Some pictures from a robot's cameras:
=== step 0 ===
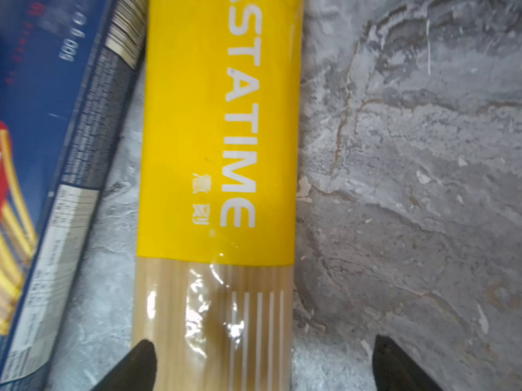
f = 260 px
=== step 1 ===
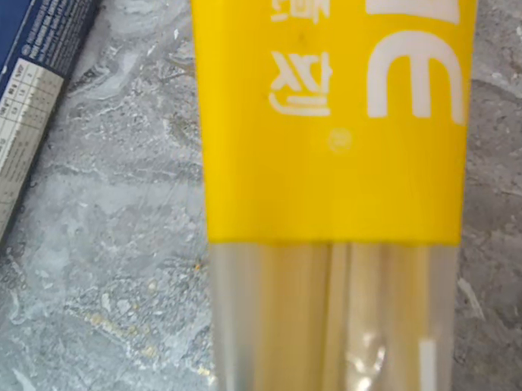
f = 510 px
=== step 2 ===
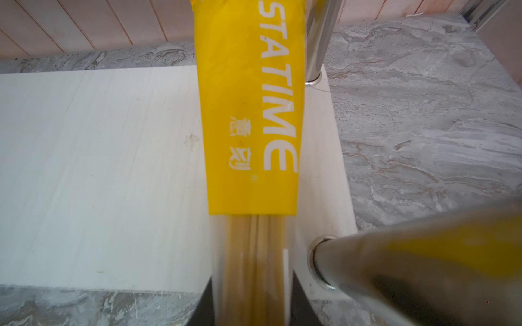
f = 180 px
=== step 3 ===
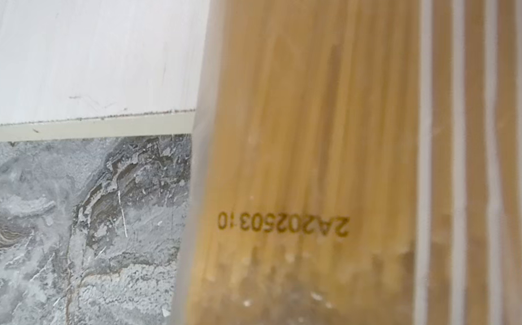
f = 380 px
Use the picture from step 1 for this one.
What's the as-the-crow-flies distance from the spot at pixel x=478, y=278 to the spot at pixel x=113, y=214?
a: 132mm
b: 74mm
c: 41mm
a

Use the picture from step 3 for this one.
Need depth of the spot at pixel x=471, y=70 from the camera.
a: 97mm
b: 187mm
a

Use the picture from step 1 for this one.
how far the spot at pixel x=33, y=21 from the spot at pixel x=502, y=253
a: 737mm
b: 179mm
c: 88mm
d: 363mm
b

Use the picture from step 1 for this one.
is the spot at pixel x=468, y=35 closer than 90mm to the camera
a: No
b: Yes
b

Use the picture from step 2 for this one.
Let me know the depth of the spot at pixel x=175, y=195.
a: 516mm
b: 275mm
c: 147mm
c

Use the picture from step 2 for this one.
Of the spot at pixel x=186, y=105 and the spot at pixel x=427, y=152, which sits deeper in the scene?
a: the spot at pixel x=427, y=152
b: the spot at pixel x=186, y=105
a

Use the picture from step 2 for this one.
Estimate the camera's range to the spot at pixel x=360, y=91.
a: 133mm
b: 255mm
b

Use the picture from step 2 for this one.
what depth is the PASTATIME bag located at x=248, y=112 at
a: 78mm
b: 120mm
a

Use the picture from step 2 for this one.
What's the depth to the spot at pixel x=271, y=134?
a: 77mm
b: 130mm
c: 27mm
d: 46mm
a

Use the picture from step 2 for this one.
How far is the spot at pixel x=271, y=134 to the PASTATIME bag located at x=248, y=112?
13mm

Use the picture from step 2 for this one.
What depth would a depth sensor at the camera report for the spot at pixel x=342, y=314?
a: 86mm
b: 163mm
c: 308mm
b

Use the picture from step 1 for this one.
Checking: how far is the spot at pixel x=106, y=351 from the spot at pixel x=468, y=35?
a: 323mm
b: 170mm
b

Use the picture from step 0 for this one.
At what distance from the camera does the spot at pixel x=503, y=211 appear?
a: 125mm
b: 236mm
a

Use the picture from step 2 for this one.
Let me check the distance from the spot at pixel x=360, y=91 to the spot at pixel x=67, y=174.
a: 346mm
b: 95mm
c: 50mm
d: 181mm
a

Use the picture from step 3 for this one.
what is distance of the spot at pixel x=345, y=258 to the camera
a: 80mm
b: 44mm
a

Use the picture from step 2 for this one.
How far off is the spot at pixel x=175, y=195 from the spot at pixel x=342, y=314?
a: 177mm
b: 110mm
a

